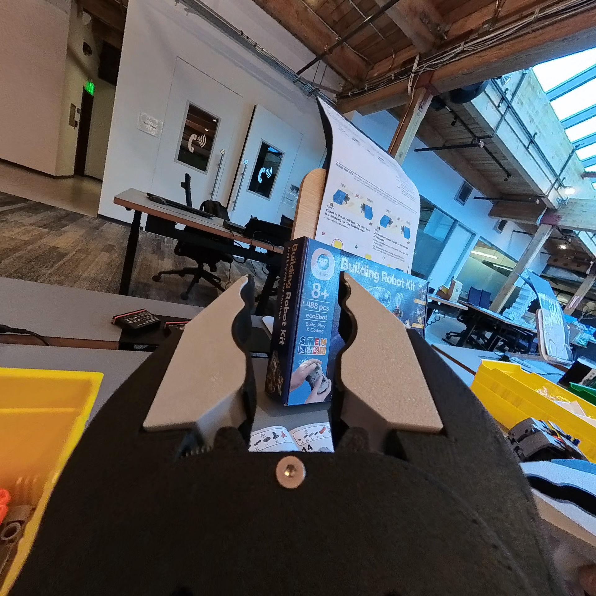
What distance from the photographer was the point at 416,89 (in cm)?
297.3

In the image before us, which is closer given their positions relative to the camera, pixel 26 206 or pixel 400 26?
pixel 400 26

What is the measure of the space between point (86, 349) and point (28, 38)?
7.314 meters

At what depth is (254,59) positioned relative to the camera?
364.1 cm

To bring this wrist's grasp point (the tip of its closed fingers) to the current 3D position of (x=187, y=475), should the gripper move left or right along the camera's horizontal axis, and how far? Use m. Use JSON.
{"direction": "left", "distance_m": 0.021}

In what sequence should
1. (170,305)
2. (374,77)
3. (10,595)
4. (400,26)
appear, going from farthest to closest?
(374,77) → (400,26) → (170,305) → (10,595)

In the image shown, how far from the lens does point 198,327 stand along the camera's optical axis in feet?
0.308

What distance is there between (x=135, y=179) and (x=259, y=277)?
2287mm

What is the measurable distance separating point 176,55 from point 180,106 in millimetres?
556

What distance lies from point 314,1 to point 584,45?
113.00 inches

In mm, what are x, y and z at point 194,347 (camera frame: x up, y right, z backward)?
(-17, -35, -85)

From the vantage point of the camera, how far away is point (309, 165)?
4.651 m

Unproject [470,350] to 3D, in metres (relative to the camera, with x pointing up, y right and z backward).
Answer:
(-0.244, 0.796, -1.154)

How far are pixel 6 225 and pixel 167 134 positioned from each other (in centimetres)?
228.5

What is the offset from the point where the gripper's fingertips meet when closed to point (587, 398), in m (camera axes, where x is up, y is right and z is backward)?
(-0.299, 0.821, -0.556)

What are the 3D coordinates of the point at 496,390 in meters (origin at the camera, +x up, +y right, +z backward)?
(-0.206, 0.443, -0.559)

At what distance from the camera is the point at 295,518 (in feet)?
0.145

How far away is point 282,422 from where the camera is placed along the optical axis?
0.323 metres

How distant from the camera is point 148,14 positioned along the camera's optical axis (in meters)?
3.053

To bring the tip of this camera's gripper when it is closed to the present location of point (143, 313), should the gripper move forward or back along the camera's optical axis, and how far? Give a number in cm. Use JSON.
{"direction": "forward", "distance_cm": 26.3}

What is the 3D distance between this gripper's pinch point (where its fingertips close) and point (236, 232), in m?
1.590

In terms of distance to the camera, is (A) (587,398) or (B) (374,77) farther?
(B) (374,77)

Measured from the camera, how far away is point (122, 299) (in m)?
0.458

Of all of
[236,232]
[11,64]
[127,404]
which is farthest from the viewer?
[11,64]

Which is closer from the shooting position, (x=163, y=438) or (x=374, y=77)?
(x=163, y=438)

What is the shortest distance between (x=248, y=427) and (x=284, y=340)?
11.0 cm

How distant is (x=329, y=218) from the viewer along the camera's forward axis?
1.485 ft
